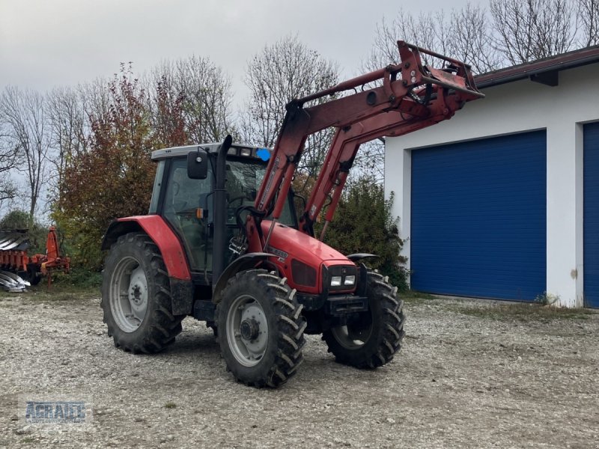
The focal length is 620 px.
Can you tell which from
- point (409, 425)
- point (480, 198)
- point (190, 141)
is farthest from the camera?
point (190, 141)

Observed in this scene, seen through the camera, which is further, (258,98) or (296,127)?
(258,98)

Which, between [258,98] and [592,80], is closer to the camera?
[592,80]

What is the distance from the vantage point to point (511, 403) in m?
5.20

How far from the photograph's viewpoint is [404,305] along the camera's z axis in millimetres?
12602

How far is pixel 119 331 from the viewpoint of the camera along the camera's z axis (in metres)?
7.27

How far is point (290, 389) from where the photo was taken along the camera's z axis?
218 inches

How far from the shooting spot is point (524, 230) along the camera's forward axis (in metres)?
12.8

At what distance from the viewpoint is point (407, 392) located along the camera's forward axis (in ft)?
18.1

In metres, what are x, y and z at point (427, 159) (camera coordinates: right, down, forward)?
(3.08, -1.57, 14.98)

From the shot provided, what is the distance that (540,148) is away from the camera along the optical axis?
12.6m

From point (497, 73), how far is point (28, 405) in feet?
36.5

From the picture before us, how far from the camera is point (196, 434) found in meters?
4.31

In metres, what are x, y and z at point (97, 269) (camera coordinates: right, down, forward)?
(-5.46, 1.21, 16.89)

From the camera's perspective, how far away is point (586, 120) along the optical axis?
38.5 feet

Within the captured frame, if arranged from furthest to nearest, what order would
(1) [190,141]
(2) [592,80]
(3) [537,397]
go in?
(1) [190,141], (2) [592,80], (3) [537,397]

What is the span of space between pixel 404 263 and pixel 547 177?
4156mm

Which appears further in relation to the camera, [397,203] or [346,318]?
[397,203]

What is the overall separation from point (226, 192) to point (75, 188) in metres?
11.4

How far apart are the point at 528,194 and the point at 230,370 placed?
900cm

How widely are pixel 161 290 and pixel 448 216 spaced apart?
920cm

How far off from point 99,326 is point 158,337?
2758 millimetres

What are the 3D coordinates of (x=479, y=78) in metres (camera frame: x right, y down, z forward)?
(3.82, -3.09, 13.25)
